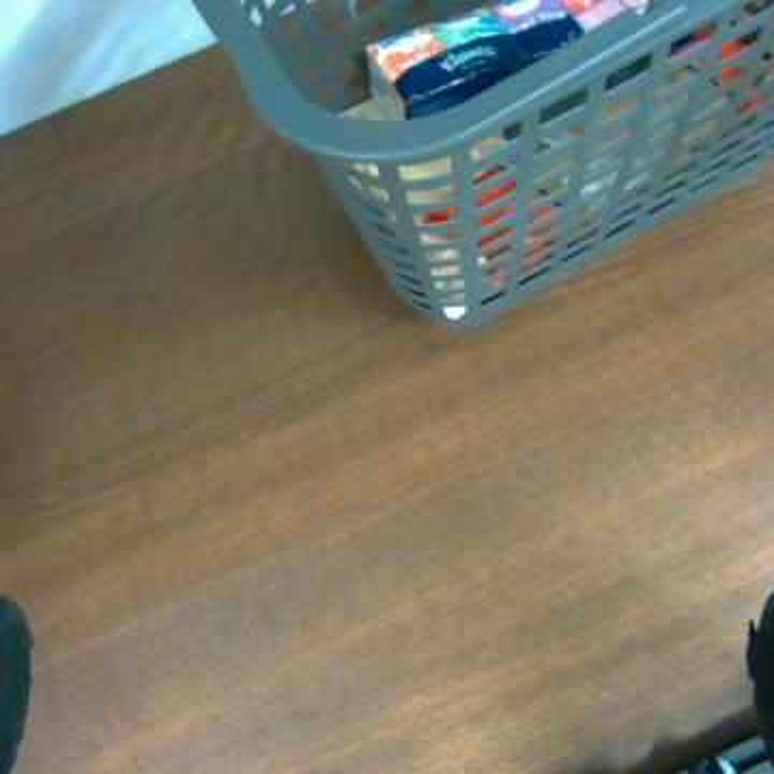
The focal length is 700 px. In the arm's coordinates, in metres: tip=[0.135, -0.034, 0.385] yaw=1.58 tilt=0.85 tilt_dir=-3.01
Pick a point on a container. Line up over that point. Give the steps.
Container: at (631, 125)
Spot straight below the gripper: (490, 666)
Error right in the picture ≈ 0.088 m
Error up in the picture ≈ 0.266 m
Picture right, in the arm's axes = (cos(yaw), sin(yaw)) = (cos(1.58), sin(1.58)) = (-0.009, 1.000)
Picture up, in the arm's axes = (-sin(yaw), cos(yaw)) = (-1.000, -0.009)
Move = error right × picture right + error up × picture up = 0.088 × (-0.009, 1.000) + 0.266 × (-1.000, -0.009) = (-0.267, 0.086) m
New position = tip + move = (0.135, -0.034) + (-0.267, 0.086) = (-0.132, 0.052) m
Length of the move = √((-0.267)² + 0.086²) = 0.281 m
Lined up before moving (within 0.02 m)? 0.281 ≥ 0.02, so no
